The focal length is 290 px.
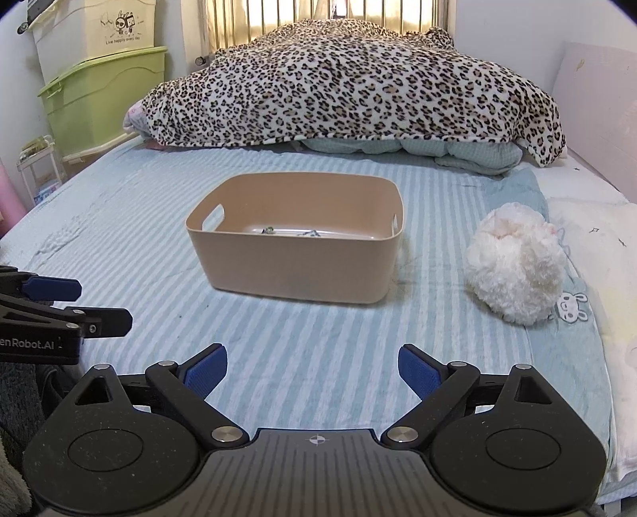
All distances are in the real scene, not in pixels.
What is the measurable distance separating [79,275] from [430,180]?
855 mm

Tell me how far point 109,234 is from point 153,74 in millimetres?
1244

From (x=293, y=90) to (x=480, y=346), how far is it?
79.2 centimetres

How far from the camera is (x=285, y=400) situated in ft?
1.035

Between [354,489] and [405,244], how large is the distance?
501 mm

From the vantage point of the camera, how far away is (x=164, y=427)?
5.5 centimetres

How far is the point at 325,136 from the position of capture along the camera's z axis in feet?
2.629

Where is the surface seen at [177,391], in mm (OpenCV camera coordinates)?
(-39, 32, 73)

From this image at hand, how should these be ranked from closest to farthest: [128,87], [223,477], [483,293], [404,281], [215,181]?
[223,477] → [483,293] → [404,281] → [215,181] → [128,87]

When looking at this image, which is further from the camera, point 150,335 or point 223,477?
point 150,335

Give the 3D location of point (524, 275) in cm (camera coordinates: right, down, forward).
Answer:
(28.4, -0.6, 33.7)

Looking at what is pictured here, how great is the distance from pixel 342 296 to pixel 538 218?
338 mm

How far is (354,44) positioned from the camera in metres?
0.701

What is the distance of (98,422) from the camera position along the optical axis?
2.00 inches

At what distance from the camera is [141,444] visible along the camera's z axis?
48 mm

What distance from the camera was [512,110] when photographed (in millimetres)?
580

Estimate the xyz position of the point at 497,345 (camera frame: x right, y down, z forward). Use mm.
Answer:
(247, 91, 347)

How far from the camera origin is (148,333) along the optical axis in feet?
1.234

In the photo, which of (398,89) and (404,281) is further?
(398,89)

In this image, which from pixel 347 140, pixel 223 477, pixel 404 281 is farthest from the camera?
pixel 347 140

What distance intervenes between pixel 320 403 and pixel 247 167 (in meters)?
0.688

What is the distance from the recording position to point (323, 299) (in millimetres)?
406

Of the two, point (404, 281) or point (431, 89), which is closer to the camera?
point (404, 281)
